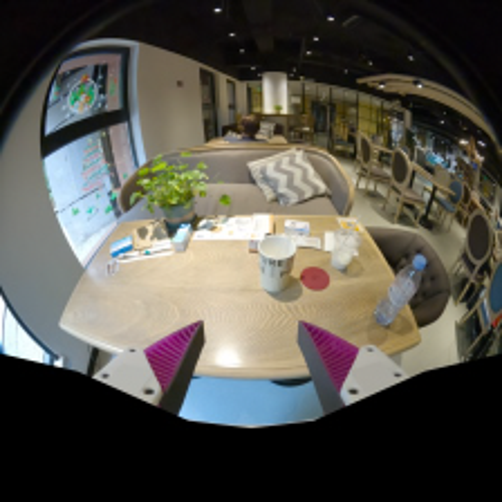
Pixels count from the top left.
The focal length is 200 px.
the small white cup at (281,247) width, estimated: 2.9 inches
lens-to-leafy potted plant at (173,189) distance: 24.6 inches
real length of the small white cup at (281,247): 5.7 inches
